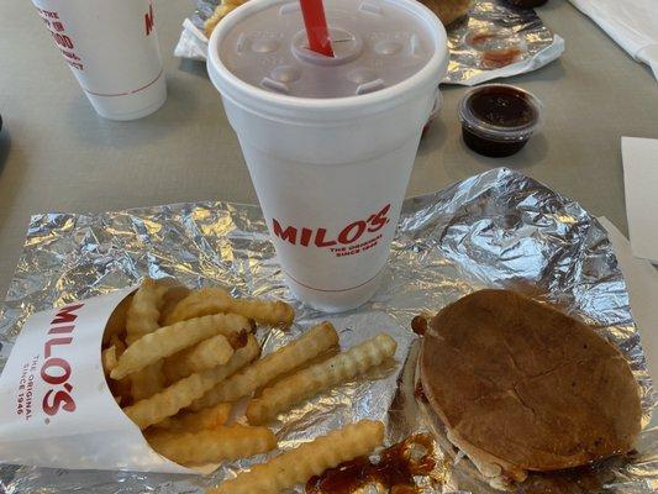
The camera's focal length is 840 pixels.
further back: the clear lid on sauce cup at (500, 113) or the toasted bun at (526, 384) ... The clear lid on sauce cup
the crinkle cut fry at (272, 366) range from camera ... 0.41 m
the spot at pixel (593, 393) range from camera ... 0.40 m
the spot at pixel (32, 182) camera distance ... 0.55 m
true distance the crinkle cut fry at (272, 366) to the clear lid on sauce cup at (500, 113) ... 0.24 m
